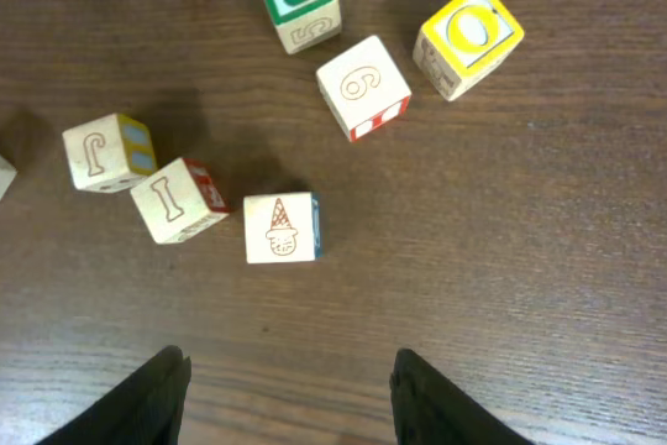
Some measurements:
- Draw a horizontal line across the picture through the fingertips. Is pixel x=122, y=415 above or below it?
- In the picture, pixel x=122, y=415 is below the fingertips.
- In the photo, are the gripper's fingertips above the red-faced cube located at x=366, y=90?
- No.
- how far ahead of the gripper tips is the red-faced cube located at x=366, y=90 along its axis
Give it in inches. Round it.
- Still 4 in.
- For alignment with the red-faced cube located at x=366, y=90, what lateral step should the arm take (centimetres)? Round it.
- My estimate is 3 cm right.
